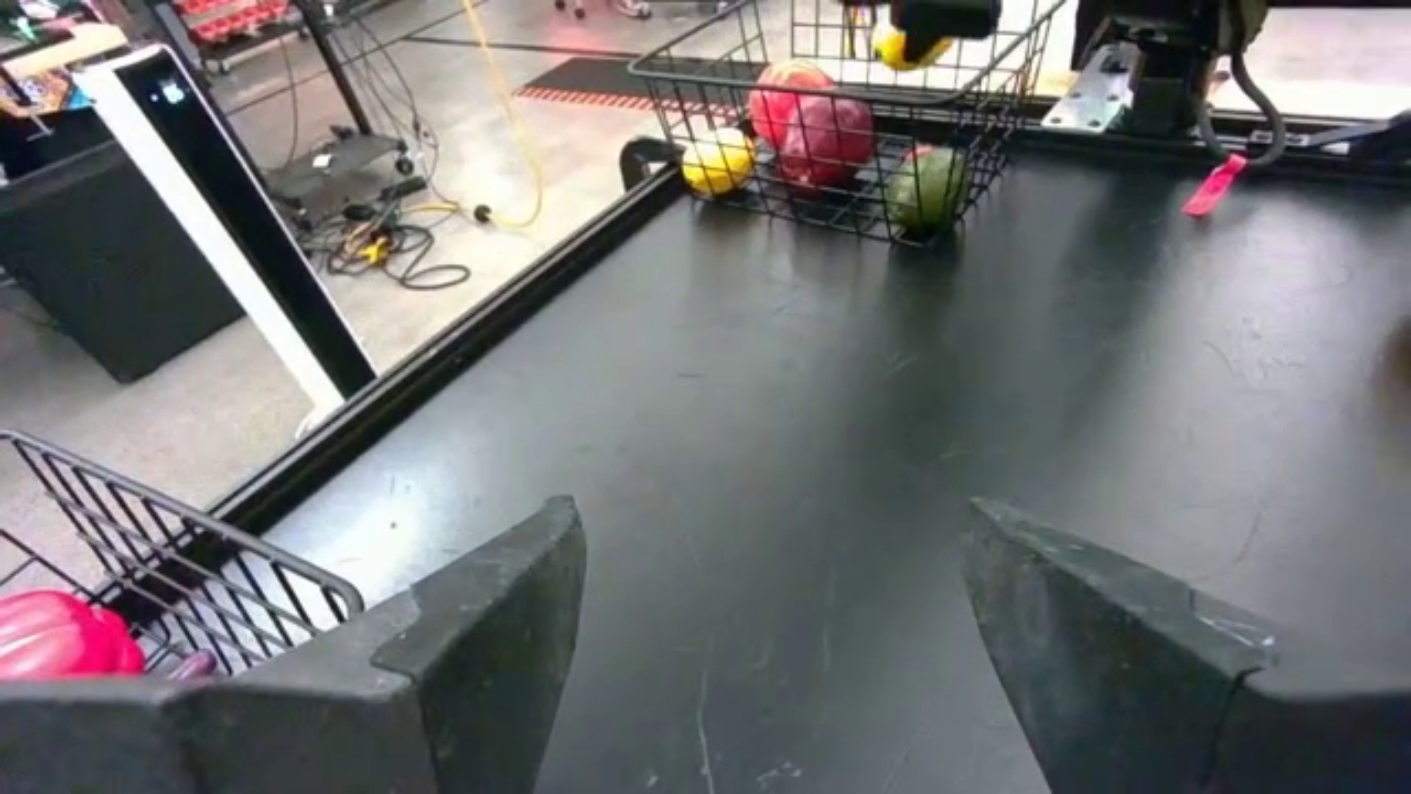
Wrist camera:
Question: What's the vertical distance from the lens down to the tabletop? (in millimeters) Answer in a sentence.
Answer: The camera is at 301 millimetres.

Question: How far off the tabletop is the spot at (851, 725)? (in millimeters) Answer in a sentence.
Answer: Its height is 0 millimetres.

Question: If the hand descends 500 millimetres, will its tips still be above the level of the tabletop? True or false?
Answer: False.

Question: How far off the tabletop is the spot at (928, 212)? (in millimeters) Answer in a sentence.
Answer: It's 22 millimetres up.

